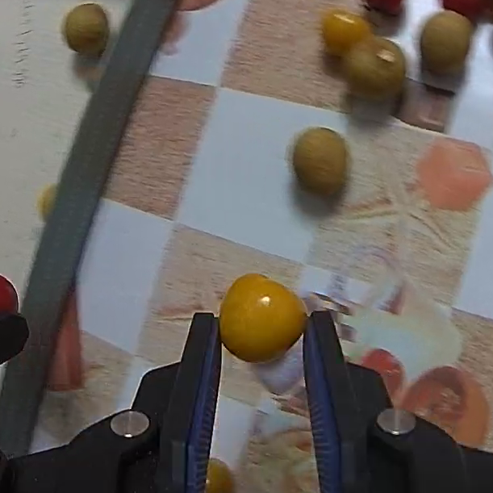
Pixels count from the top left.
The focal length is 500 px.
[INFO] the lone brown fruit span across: 0.02 m.
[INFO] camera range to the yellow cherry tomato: 0.11 m.
